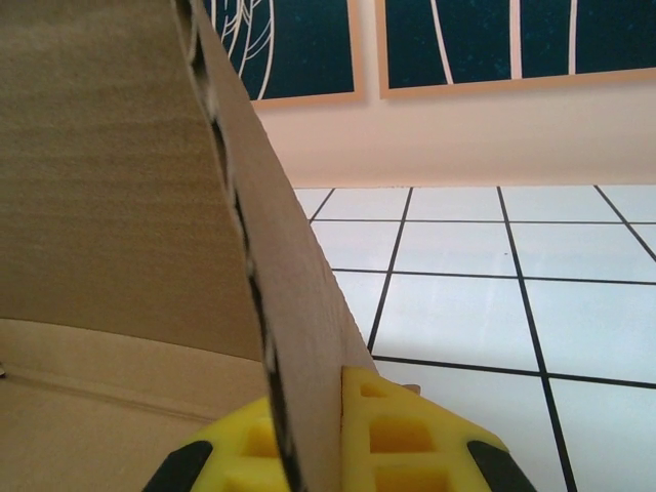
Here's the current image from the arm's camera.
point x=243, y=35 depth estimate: 20.2 inches
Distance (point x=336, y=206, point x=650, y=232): 11.3 inches
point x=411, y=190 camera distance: 18.6 inches
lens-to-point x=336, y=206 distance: 17.9 inches
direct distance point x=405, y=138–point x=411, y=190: 3.3 inches
